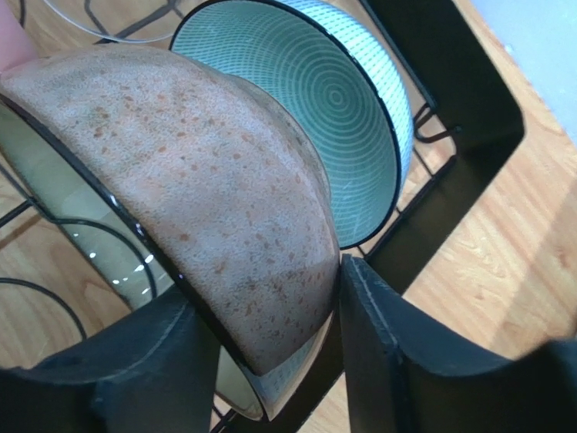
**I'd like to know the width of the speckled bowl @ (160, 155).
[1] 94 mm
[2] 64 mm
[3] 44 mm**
1

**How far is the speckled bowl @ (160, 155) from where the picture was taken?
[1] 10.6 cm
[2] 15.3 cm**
1

